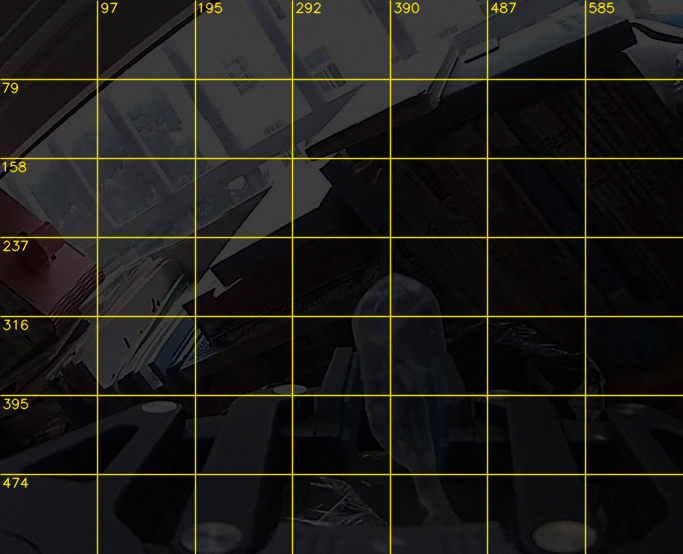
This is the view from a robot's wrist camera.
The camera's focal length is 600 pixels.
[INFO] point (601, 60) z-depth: 346 mm.
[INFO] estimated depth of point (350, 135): 380 mm.
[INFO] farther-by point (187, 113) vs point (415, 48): 91 mm.
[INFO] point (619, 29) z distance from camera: 329 mm.
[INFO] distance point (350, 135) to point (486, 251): 134 mm.
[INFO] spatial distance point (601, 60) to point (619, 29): 24 mm.
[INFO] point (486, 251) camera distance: 431 mm.
